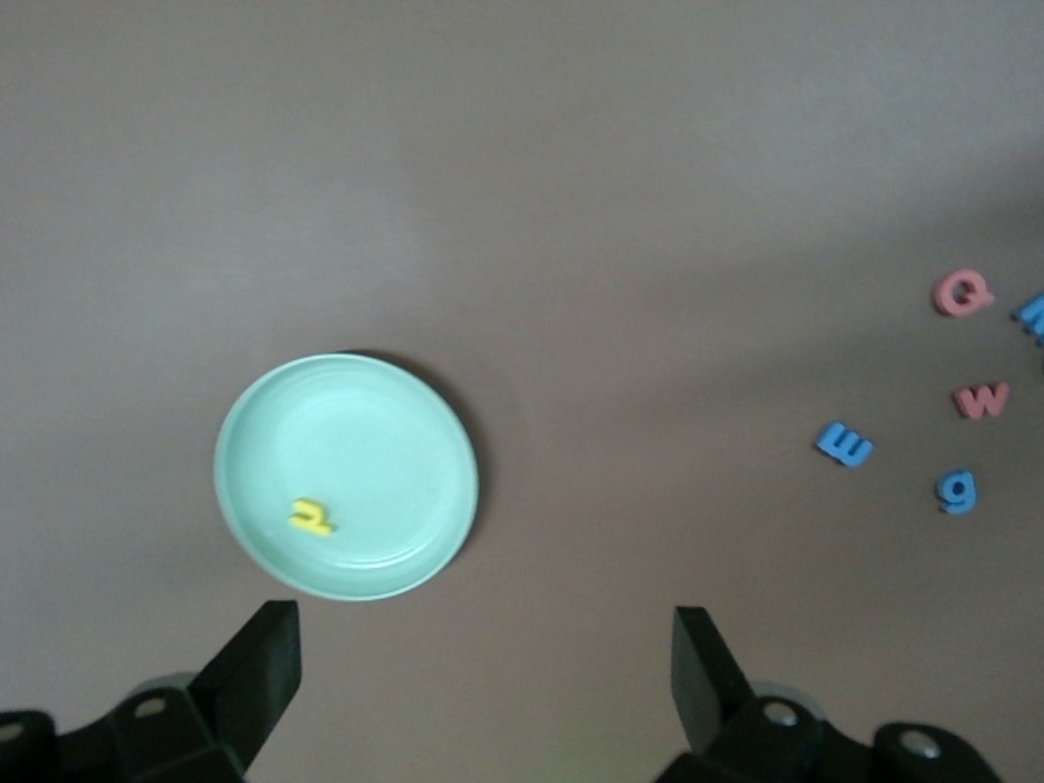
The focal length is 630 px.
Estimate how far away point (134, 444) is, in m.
0.503
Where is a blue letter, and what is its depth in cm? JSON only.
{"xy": [842, 444], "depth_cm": 48.6}
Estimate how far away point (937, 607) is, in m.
0.521
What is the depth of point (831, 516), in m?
0.505
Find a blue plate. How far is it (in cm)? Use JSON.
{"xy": [346, 473], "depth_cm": 50.1}
